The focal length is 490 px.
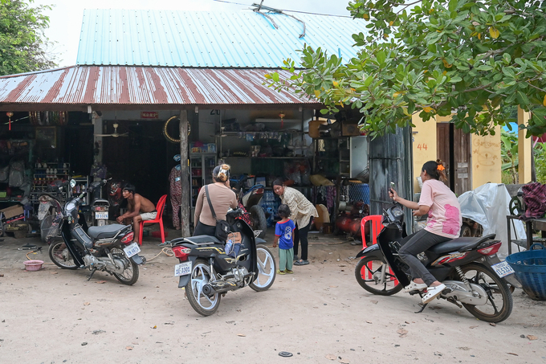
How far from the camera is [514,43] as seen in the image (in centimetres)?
413

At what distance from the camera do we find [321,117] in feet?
40.0

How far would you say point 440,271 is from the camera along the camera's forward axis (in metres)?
4.89

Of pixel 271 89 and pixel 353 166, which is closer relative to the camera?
pixel 271 89

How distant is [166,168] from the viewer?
13242 mm

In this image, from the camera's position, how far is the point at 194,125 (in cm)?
1175

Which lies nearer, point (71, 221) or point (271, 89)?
point (71, 221)

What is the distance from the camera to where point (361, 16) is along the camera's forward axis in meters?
5.65

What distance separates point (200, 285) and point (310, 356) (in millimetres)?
1517

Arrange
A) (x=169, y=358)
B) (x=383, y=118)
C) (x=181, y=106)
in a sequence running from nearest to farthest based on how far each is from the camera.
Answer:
1. (x=169, y=358)
2. (x=383, y=118)
3. (x=181, y=106)

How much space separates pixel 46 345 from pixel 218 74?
7.56 m

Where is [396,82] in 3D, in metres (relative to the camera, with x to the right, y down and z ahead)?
(1.12, -0.91, 4.42)

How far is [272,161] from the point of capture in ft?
39.7

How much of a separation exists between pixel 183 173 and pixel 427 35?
5.59 m

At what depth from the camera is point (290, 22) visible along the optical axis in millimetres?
14391

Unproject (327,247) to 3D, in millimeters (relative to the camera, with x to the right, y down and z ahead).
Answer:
(1007, 1223, 9031)

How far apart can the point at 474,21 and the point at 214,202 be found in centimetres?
320

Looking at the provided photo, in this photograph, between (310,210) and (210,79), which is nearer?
(310,210)

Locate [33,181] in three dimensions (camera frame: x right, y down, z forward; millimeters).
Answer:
(-5385, -18, 10922)

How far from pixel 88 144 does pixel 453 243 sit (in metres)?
9.90

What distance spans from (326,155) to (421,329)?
7.80 metres

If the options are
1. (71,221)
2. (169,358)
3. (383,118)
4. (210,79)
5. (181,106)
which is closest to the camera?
(169,358)

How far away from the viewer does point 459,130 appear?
37.8ft
